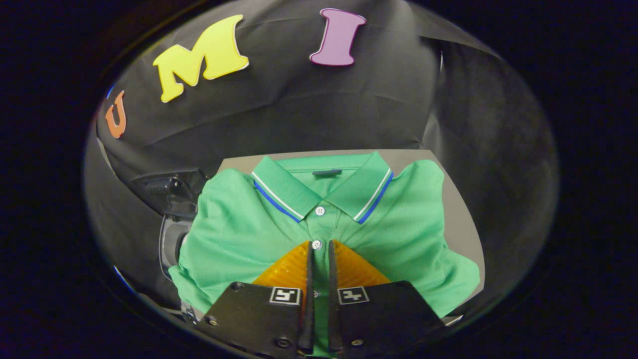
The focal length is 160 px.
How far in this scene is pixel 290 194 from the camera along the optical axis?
159 millimetres

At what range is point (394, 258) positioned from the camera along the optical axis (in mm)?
111

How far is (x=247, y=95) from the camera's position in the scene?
16.37 inches

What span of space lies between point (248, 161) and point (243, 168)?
0.68 inches

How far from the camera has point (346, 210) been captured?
0.475 feet

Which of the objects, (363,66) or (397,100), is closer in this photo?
(363,66)

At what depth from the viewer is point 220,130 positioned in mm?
493

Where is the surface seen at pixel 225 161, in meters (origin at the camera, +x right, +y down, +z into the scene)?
(-0.176, -0.039, 0.247)

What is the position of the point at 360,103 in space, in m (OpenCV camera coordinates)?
(0.132, -0.315, 0.500)

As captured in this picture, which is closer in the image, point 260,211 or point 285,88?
point 260,211

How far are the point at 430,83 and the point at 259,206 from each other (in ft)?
2.16

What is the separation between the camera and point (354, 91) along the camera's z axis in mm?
461

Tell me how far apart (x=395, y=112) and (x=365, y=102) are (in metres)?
0.12

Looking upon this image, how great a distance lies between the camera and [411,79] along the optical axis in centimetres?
37.6

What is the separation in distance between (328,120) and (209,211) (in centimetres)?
52.5

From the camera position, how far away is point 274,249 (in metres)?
0.13
